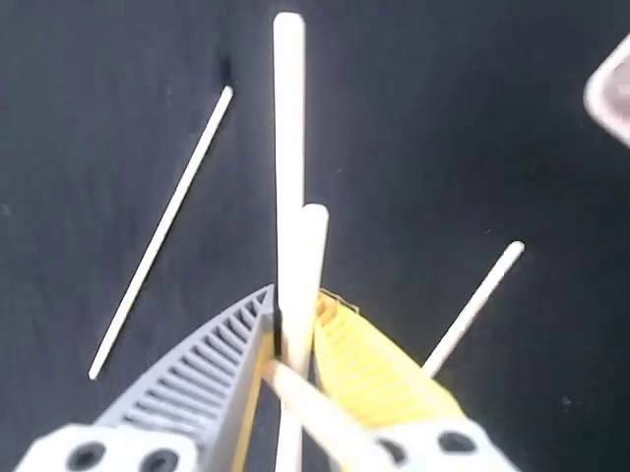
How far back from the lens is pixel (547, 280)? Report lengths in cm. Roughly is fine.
25 centimeters.
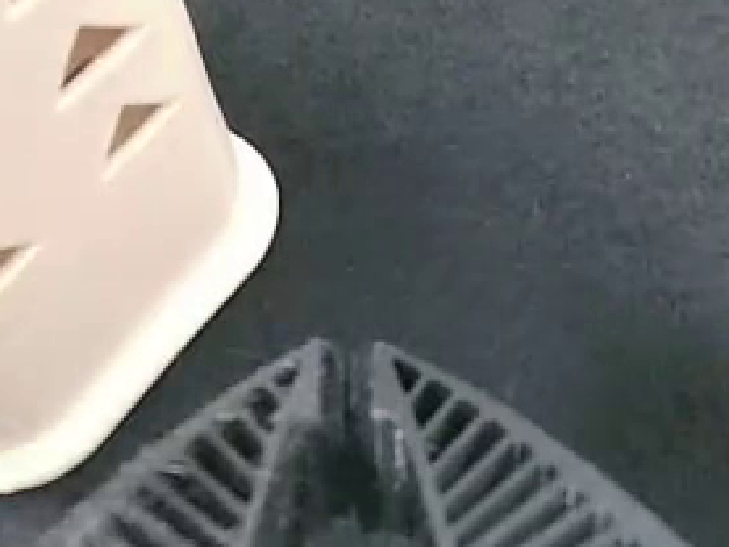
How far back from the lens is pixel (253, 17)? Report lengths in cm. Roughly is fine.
22 centimeters.
